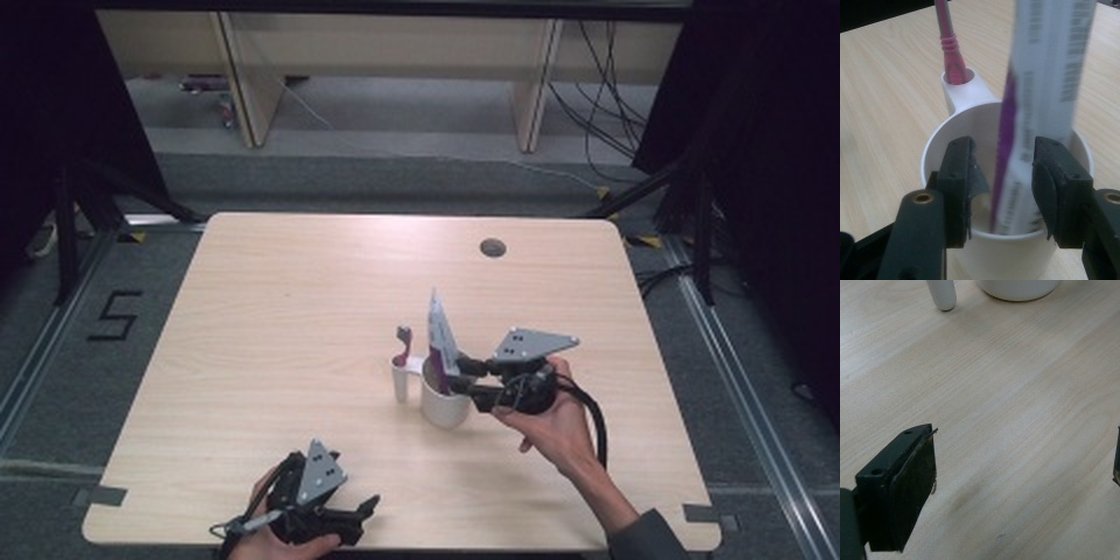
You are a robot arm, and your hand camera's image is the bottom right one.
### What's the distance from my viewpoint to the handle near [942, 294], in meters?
0.181 m, roughly.

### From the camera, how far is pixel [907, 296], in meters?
About 0.211 m.

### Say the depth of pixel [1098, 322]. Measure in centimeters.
Estimated at 17.3 cm.

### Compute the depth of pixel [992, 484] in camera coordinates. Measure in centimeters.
Maybe 12.5 cm.

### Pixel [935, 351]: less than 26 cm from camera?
yes

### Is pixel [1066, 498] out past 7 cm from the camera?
yes

